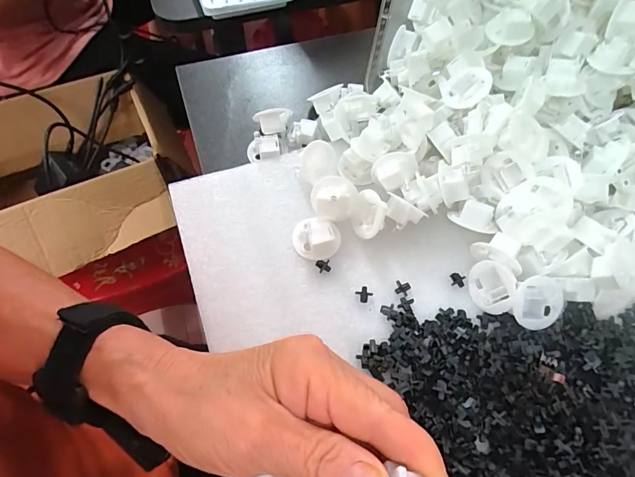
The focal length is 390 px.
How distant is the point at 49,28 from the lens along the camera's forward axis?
23.88 inches

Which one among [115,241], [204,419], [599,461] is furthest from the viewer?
[115,241]

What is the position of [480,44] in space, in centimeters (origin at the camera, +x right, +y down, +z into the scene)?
(12.1, -14.4, 28.8)

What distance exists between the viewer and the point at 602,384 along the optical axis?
219mm

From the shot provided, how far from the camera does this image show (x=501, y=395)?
0.710 feet

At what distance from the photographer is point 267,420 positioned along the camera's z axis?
155 millimetres

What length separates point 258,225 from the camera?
0.28m

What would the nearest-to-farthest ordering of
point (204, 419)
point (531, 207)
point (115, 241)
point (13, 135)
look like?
1. point (204, 419)
2. point (531, 207)
3. point (115, 241)
4. point (13, 135)

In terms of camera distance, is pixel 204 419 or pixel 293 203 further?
pixel 293 203

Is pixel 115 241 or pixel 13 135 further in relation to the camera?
pixel 13 135

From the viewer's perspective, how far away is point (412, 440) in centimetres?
16.1

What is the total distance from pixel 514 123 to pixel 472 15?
4.31 inches

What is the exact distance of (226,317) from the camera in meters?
0.24

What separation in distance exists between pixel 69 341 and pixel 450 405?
0.663 ft

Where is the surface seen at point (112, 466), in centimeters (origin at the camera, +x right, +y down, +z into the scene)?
(-14.8, 16.5, 28.0)

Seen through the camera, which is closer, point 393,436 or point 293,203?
point 393,436

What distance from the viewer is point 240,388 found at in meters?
0.16

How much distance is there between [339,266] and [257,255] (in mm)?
56

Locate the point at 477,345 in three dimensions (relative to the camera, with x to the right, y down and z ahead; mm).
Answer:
(93, 62, 227)

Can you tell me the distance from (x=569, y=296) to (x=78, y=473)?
338 mm

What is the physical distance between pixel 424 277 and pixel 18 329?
234 mm

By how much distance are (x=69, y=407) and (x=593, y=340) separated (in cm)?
29.6

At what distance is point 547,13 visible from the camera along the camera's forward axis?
0.28 meters
